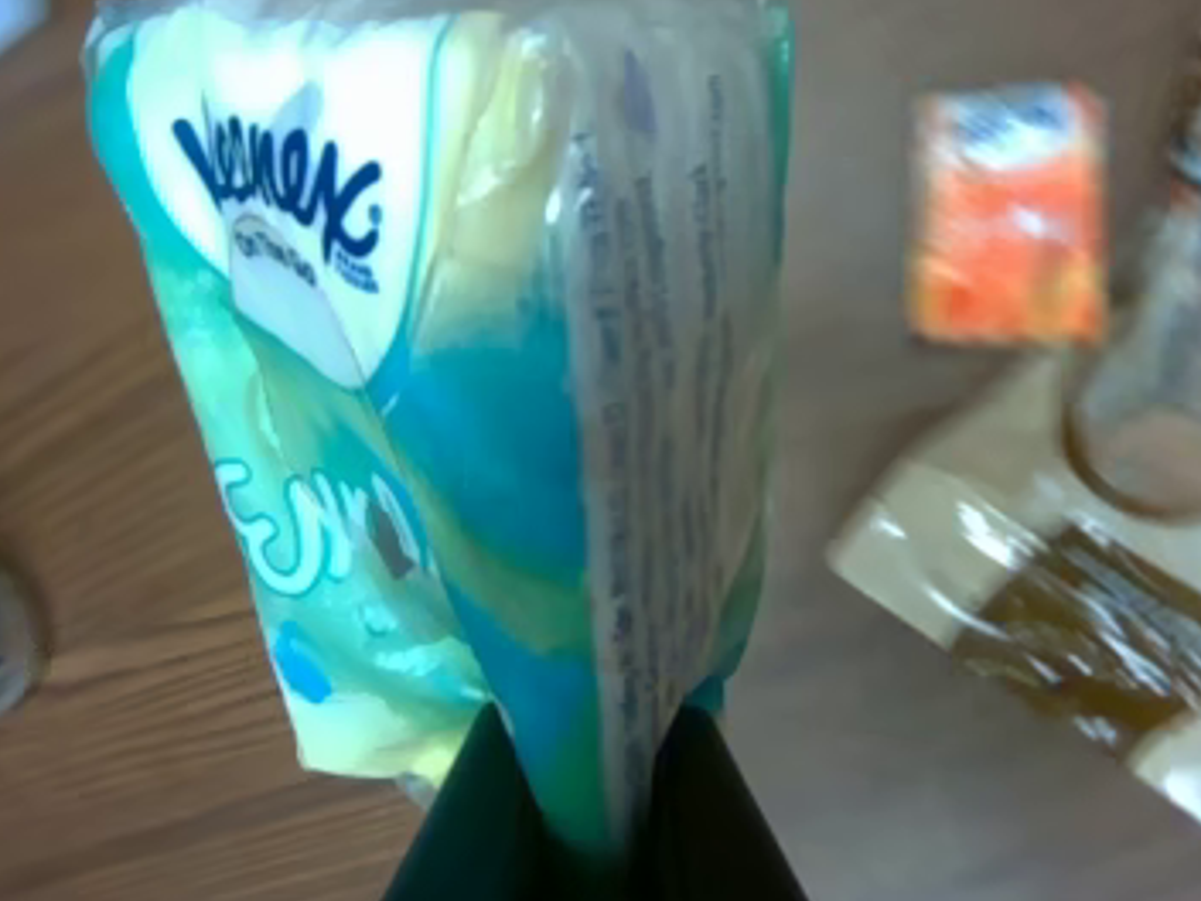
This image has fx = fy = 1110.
Which way would a fan aimed from the teal packet at <445, 162> at the orange packet at <1008, 141> push the air, left or right as seen by the camera?

right

Would the teal packet at <445, 162> have to move rightward in the image to sit directly above or below the small snack packet at <1175, 534>?

yes

Would a line sliding down from the top of the photo reach the orange packet at <1008, 141> before the small snack packet at <1175, 534>?

yes

